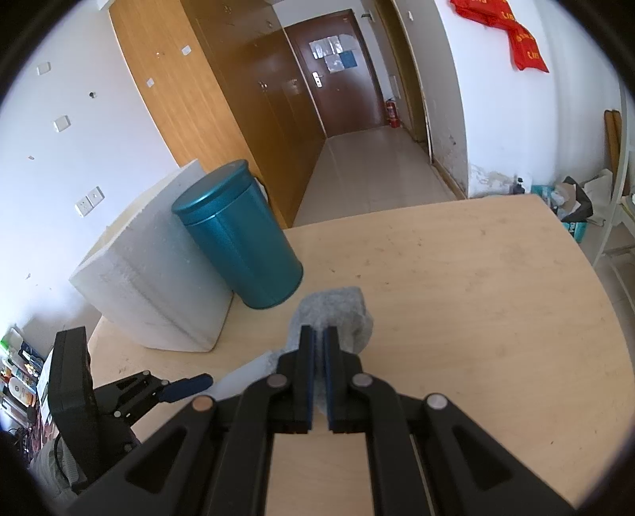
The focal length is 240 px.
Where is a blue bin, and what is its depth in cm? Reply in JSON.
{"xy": [223, 210], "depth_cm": 19.5}
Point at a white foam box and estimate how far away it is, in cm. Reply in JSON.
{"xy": [144, 274], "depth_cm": 17.8}
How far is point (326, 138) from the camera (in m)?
3.494
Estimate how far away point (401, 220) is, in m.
0.301
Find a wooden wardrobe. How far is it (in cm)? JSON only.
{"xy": [230, 99], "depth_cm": 117.4}
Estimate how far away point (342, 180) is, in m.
2.205
